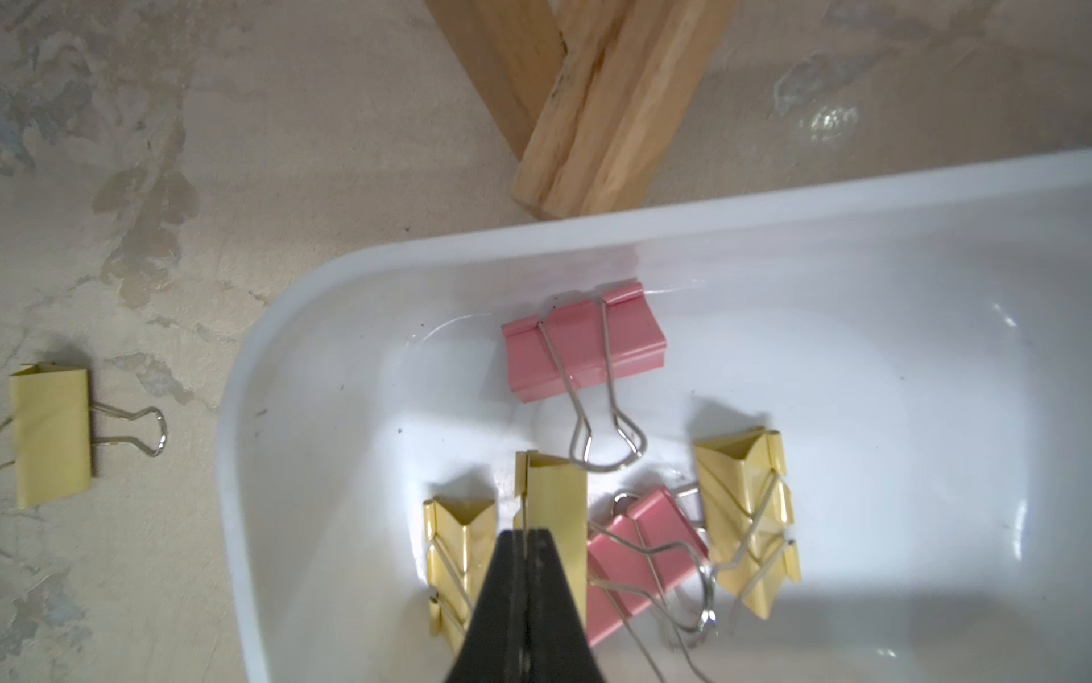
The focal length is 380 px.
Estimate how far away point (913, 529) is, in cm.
13.0
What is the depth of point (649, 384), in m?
0.134
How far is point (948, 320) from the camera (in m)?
0.122
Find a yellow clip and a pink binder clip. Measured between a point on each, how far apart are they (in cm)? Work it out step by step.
Yellow clip: at (741, 463), depth ~ 12.1 cm
Pink binder clip: at (570, 352), depth ~ 12.5 cm
Gap in the image plane ~ 6.3 cm
Depth gap = 12.5 - 12.1 = 0.4 cm
Distance = sqrt(gap in the image plane**2 + depth gap**2) = sqrt(6.3**2 + 0.4**2) = 6.3 cm
